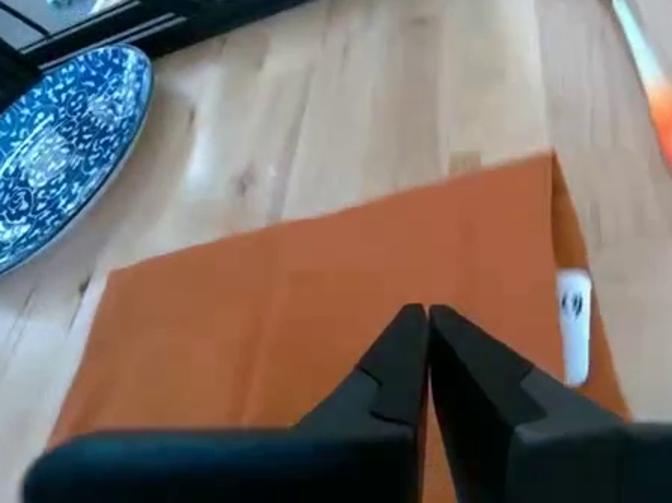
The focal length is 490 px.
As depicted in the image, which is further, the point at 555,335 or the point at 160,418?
the point at 160,418

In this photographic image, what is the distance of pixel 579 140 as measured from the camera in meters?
0.19

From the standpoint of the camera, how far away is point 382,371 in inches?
2.82

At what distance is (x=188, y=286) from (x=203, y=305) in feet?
0.05

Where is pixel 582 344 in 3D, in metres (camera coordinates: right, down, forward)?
(0.074, 0.028, 0.140)

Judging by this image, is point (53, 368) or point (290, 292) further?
point (53, 368)

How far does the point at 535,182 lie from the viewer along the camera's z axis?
0.16 meters

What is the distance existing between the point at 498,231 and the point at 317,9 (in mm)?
249

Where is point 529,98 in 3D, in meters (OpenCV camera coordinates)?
(0.089, -0.070, 0.215)

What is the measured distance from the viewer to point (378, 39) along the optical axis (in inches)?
11.42

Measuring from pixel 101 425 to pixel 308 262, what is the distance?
112mm

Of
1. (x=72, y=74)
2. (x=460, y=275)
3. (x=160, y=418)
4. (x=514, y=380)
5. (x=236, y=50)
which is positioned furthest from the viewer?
(x=72, y=74)

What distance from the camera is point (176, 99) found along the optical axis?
14.47 inches

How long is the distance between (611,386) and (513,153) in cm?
10.5

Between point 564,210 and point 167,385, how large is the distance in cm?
17.1

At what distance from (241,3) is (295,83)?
0.329 feet

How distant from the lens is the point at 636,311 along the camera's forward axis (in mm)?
152

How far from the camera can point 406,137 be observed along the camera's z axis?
0.786 ft

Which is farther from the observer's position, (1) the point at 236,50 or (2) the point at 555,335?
(1) the point at 236,50

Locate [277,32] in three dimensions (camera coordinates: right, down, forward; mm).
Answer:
(-41, -157, 349)

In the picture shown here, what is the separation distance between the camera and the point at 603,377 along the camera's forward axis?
0.473ft

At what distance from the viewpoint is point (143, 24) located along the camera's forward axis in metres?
0.42

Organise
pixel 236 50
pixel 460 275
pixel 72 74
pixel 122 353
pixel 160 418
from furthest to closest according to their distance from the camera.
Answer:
pixel 72 74
pixel 236 50
pixel 122 353
pixel 160 418
pixel 460 275
